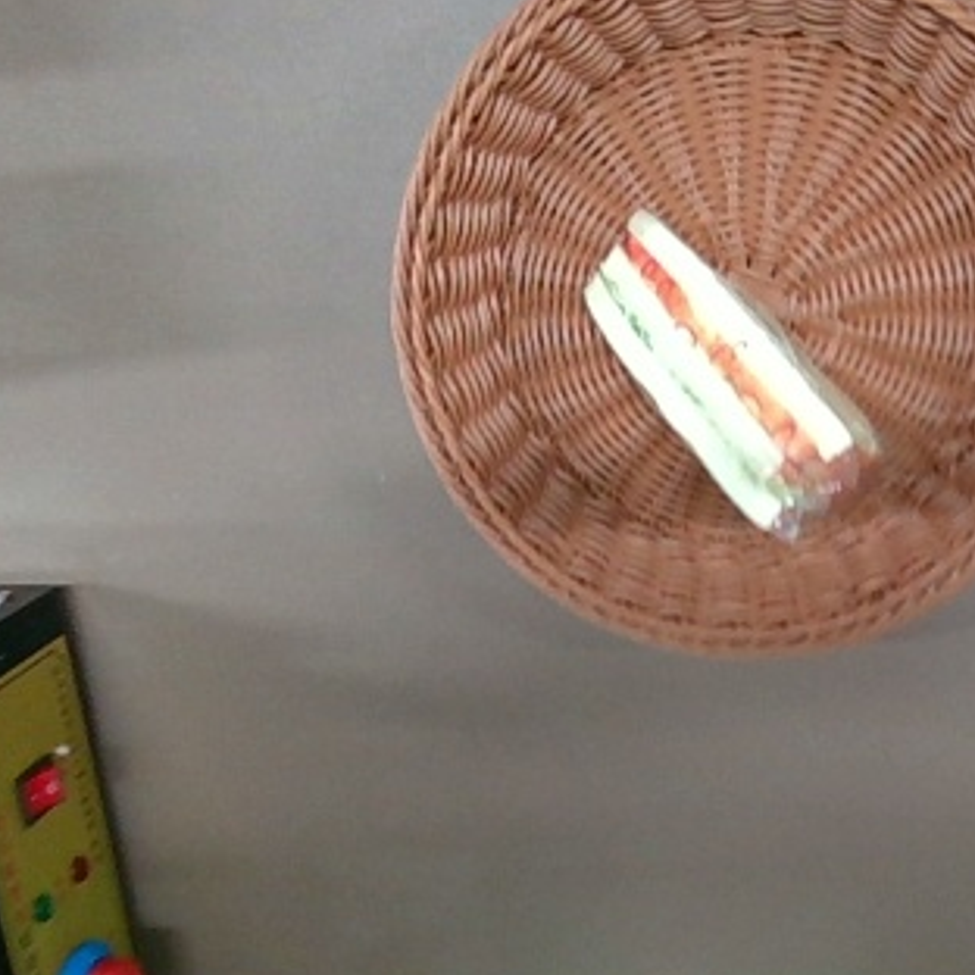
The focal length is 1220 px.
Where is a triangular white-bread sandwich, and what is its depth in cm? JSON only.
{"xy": [770, 429], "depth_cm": 44.7}
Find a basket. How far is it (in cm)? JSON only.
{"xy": [776, 79], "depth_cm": 49.7}
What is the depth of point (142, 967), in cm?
69.0
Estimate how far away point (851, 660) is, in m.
0.600
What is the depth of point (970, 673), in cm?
59.8
